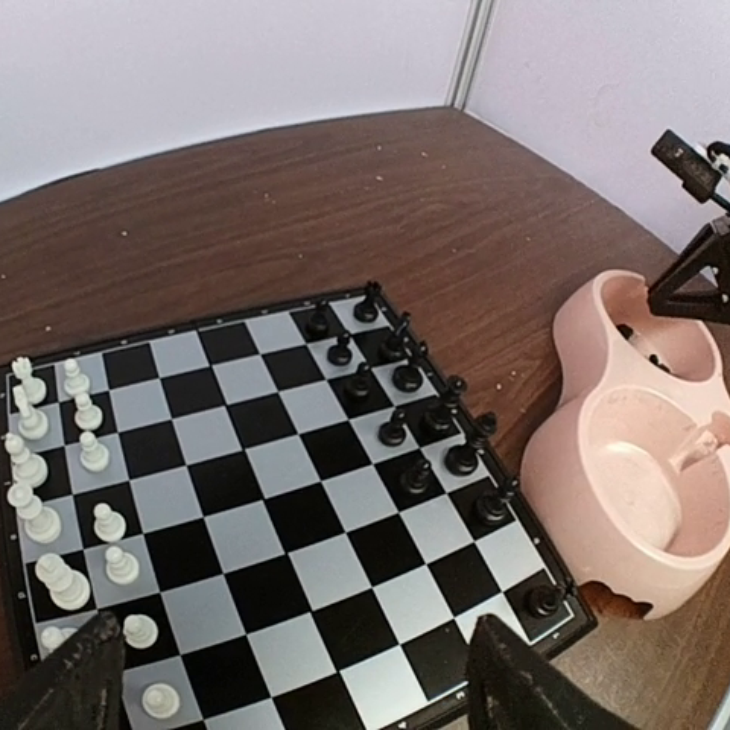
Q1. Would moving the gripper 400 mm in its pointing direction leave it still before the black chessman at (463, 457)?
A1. No

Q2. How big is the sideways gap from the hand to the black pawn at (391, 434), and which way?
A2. Close to 52 mm to the right.

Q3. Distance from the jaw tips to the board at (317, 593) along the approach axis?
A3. 103 mm from the fingertips.

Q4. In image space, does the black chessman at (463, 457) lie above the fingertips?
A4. Yes.

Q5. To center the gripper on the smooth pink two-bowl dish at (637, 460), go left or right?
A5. Right!

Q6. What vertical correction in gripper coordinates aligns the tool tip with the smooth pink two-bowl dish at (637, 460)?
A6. It's 90 mm down.

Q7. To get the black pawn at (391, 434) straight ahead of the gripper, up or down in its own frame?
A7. For pointing at the black pawn at (391, 434), the required vertical shift in the gripper frame is down.

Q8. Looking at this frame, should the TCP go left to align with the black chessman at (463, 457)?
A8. No

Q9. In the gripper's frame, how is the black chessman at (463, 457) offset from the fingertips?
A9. It's 93 mm to the right, 68 mm down and 172 mm forward.

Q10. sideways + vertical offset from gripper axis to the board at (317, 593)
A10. To line the gripper up with the board at (317, 593) in its own frame, it should move 9 mm to the right and 100 mm down.

